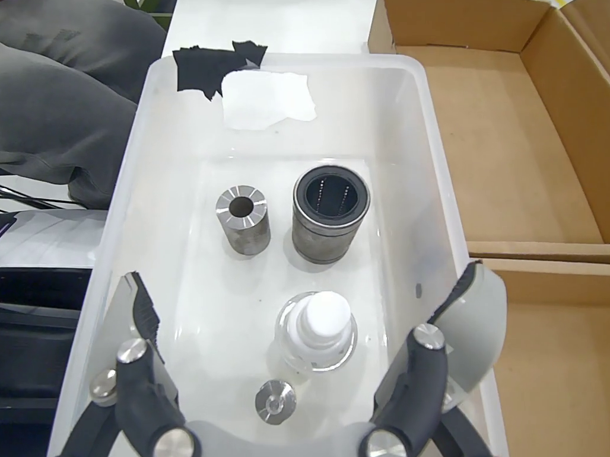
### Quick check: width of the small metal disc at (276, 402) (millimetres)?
24 millimeters

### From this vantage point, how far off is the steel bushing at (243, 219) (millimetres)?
208 millimeters

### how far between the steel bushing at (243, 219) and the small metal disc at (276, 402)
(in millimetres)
123 millimeters

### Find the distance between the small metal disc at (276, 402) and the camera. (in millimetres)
165 millimeters

